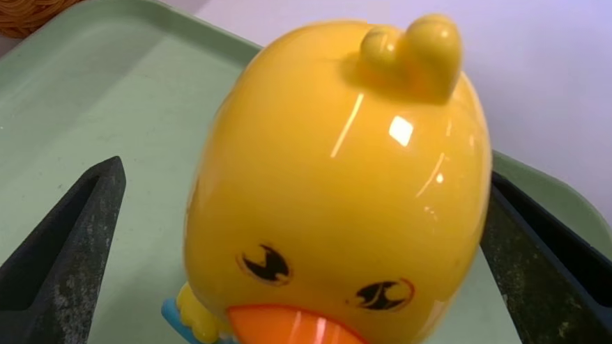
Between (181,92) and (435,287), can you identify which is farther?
(181,92)

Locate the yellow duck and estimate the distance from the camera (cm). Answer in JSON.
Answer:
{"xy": [339, 214], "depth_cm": 5.7}

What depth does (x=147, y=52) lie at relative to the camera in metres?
0.222

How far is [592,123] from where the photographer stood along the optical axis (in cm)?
25.1

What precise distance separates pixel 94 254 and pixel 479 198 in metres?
0.077

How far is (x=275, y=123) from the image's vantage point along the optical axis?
5.9 cm

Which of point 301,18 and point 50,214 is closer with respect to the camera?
point 50,214

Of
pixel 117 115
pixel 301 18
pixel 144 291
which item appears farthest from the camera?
pixel 301 18

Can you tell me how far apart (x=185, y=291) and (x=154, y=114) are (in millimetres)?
119

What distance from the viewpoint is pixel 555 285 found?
0.284ft

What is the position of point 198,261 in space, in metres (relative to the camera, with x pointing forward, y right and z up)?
(0.067, -0.017, -0.014)

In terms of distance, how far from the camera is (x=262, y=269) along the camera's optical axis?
2.42 inches

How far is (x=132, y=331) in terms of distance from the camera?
0.145 metres

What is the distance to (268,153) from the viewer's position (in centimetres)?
5.8

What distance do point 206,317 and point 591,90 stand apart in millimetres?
259

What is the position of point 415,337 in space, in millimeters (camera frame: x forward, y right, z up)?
(71, 17, -26)

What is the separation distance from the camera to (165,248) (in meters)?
0.164

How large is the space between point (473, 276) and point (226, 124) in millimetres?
149
